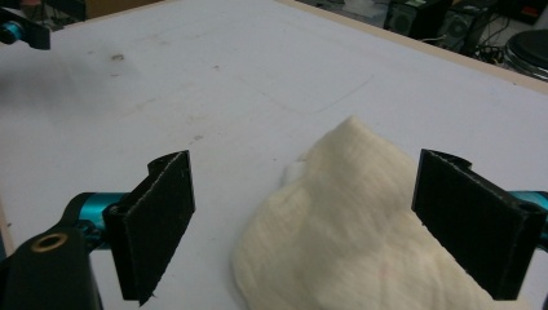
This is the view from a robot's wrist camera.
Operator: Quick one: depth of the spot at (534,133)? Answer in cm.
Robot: Roughly 27.7 cm.
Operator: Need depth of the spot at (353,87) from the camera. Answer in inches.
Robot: Somewhere near 13.5 in.
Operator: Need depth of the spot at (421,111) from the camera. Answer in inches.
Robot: Looks like 12.0 in.
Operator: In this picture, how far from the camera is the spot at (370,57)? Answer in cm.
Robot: Somewhere near 39.7 cm.
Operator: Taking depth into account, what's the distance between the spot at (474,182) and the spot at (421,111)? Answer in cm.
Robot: Just about 26.1 cm.
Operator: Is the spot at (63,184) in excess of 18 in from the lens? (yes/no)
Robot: No.
